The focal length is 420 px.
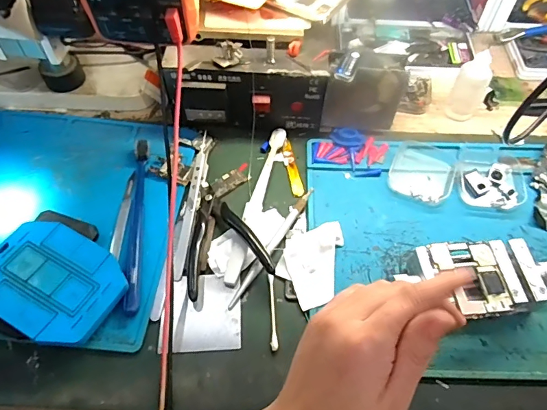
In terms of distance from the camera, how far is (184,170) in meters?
0.438

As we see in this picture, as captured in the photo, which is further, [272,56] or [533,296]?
[272,56]

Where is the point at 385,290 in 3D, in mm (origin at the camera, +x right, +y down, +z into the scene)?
(70, 53, 262)

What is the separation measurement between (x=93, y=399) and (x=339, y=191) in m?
0.280

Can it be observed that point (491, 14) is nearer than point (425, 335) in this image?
No

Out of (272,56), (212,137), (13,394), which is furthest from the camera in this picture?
(212,137)

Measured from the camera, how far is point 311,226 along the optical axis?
1.341 ft

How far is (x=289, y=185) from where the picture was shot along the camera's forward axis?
0.437 meters

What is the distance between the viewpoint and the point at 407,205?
0.421 m

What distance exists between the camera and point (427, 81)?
50.4 cm

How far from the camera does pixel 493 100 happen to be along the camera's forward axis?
1.668 ft

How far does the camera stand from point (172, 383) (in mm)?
327

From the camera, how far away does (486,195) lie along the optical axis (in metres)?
0.418

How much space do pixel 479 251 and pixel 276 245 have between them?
177 millimetres

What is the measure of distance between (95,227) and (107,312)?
89 millimetres

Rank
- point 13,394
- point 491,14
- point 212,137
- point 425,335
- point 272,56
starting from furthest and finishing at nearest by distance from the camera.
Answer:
1. point 491,14
2. point 212,137
3. point 272,56
4. point 13,394
5. point 425,335

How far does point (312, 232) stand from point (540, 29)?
17.78 inches

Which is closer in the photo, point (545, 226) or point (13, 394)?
point (13, 394)

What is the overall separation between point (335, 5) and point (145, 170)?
0.255 meters

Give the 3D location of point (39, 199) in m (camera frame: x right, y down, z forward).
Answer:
(-0.228, -0.005, 0.414)

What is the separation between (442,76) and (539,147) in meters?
0.140

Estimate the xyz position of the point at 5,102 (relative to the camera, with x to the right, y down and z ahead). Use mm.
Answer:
(-307, -118, 486)

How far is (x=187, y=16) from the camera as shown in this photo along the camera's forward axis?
32.8cm
